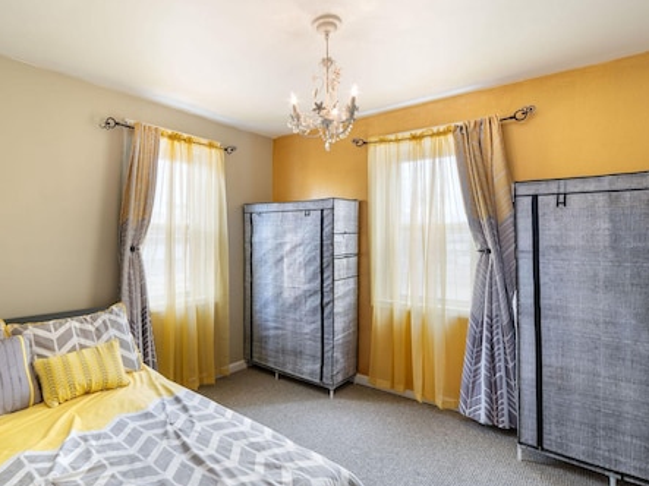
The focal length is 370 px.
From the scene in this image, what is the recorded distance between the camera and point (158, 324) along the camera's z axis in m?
3.04

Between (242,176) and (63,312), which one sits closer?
(63,312)

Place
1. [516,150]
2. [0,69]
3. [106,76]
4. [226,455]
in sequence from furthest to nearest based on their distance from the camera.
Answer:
[516,150] → [106,76] → [0,69] → [226,455]

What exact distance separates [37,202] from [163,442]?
186 centimetres

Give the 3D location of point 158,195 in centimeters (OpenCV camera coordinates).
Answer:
(-145, -41, 301)

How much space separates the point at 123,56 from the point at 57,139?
785mm

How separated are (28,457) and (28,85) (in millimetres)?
2265

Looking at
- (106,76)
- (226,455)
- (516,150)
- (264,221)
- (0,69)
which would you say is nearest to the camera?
(226,455)

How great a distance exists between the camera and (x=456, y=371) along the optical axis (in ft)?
10.6

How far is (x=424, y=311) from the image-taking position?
3.30 metres

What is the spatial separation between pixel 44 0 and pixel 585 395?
11.9ft

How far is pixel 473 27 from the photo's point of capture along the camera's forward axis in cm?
219

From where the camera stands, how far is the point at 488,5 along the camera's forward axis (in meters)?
1.99

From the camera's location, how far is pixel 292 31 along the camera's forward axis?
6.73 ft

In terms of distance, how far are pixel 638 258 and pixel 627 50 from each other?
4.39ft

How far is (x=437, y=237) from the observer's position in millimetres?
3237

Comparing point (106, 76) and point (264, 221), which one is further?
point (264, 221)

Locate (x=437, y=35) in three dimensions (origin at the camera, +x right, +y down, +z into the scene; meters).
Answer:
(0.63, -1.21, 2.24)

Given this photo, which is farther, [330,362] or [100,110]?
[330,362]

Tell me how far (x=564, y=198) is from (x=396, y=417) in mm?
1956

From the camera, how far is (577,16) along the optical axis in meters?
2.16

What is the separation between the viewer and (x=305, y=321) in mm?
3446

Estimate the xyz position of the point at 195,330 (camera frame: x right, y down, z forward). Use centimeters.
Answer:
(-120, 80, 326)
